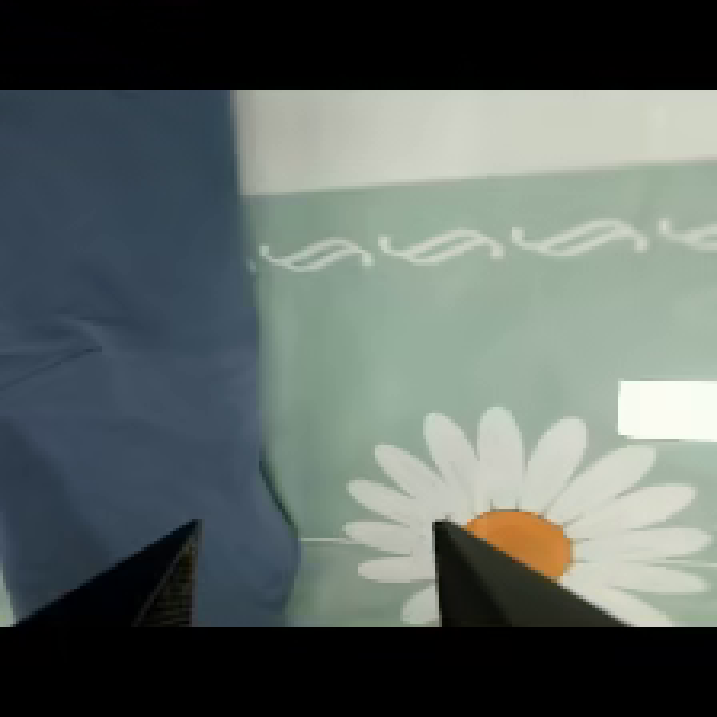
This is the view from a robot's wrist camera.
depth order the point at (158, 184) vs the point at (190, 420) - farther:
The point at (190, 420).
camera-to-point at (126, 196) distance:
21.7 centimetres.
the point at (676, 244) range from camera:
18.7 centimetres.
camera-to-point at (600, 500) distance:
23.7 centimetres.
